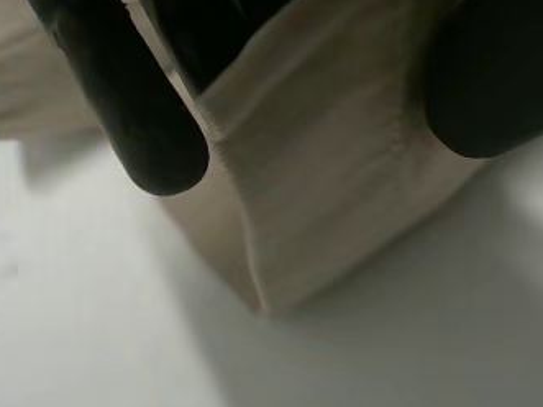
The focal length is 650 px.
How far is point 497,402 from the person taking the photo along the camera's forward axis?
20.7 centimetres

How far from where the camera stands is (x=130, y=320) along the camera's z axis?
271mm

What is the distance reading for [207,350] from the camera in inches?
9.97

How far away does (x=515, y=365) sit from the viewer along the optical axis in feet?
0.693

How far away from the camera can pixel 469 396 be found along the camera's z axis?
211 mm
